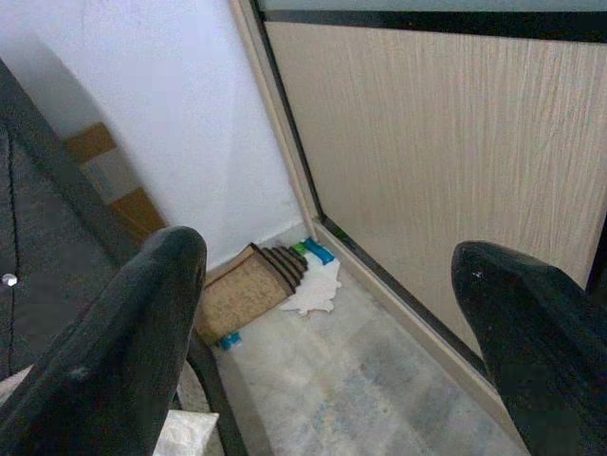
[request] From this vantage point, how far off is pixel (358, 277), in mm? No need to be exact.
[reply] 1103
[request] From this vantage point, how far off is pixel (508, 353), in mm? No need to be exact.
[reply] 78
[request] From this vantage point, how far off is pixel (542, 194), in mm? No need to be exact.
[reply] 395
